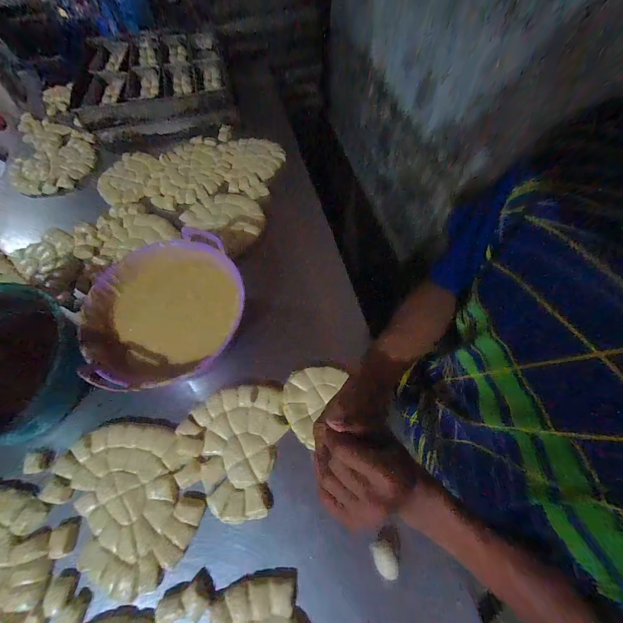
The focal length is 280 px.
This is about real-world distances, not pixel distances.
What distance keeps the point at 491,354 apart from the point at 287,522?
413 mm

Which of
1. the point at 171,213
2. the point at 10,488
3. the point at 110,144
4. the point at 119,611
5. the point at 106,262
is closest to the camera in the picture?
the point at 119,611

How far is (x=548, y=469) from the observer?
21.7cm

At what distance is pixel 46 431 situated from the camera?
1.641ft

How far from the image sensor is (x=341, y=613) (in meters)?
0.411

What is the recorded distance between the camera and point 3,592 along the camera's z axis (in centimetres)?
40.3

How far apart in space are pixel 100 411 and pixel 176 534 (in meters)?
0.263

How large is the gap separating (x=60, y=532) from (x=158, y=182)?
0.762 metres

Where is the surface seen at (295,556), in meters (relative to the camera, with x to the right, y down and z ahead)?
(-0.026, 0.383, 0.436)

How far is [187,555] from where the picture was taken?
43.1 centimetres

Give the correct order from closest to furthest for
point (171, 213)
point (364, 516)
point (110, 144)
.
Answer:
point (364, 516)
point (171, 213)
point (110, 144)

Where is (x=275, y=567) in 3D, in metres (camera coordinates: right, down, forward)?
(-0.055, 0.392, 0.427)

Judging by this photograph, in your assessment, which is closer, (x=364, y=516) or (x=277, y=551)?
(x=364, y=516)

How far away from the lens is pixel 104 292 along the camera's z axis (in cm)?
52.5

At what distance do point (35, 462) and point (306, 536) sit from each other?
479mm

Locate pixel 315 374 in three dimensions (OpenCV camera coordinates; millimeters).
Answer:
(8, 123, 538)

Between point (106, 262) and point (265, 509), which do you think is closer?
point (265, 509)

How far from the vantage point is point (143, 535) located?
1.427 ft

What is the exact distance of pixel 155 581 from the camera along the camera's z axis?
41.3 cm

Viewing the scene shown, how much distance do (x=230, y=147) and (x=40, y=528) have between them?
2.991 ft

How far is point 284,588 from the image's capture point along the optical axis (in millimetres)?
413

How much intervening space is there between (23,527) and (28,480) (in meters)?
0.065

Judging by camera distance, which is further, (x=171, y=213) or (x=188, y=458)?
(x=171, y=213)
